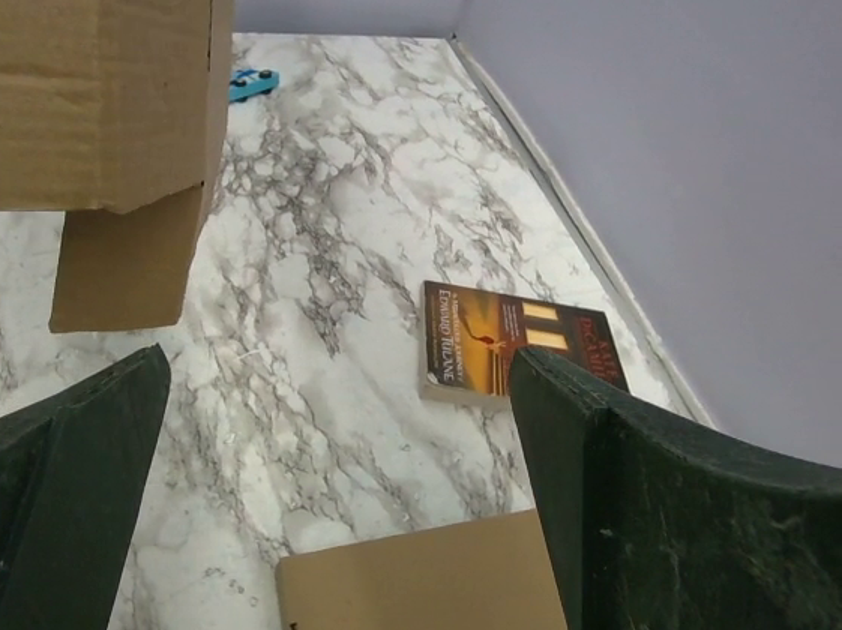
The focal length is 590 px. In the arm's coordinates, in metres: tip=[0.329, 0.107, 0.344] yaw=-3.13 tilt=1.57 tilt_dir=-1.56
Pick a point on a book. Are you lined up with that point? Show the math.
Book: at (473, 327)
Where the gripper would land, going straight down: (250, 614)
Gap right in the picture ≈ 0.185 m
Gap up in the picture ≈ 0.246 m
Picture right, in the arm's axes = (cos(yaw), sin(yaw)) = (cos(-3.13), sin(-3.13)) = (-1.000, -0.012)
Picture up, in the arm's axes = (-sin(yaw), cos(yaw)) = (0.012, -1.000)
Move = gap right × picture right + gap up × picture up = 0.185 × (-1.000, -0.012) + 0.246 × (0.012, -1.000) = (-0.182, -0.248) m
Target = tip + move = (0.329, 0.107) + (-0.182, -0.248) = (0.147, -0.141) m
Distance to move = √((-0.182)² + (-0.248)²) = 0.308 m
Lined up (within 0.02 m)? 0.308 ≥ 0.02, so no
